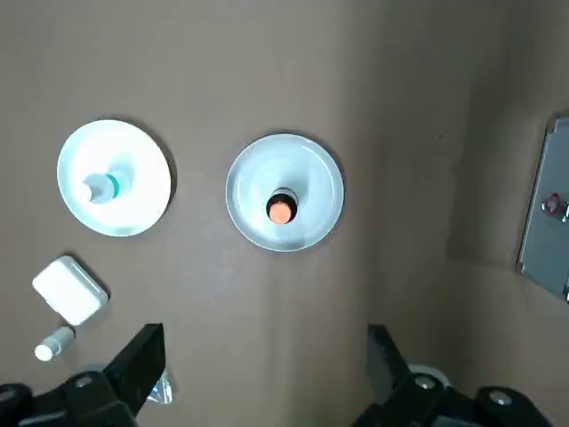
For a 430 millimeters opening, is the white plate at (138, 214) narrow enough? True or false?
true
Find the true width of the gray plate at (246, 223). Tell me briefly.
I'd put it at 187 millimeters.
How much distance lies between the gray plate at (246, 223) and the hydrogen peroxide at (100, 189), point to point? Tell me briefly.
It comes to 222 millimeters.
Which is nearer in depth, the gray plate at (246, 223) or the iodophor? Tell me briefly.
Looks like the iodophor.
